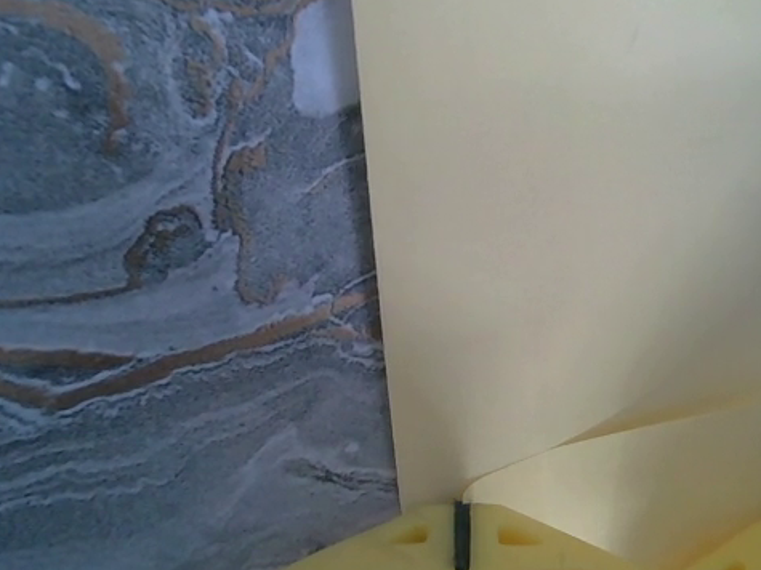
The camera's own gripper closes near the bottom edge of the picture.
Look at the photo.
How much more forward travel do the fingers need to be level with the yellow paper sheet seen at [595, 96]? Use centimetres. 2.7 centimeters
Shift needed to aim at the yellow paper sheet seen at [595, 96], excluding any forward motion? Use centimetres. right by 1.9 centimeters, then up by 6.0 centimeters
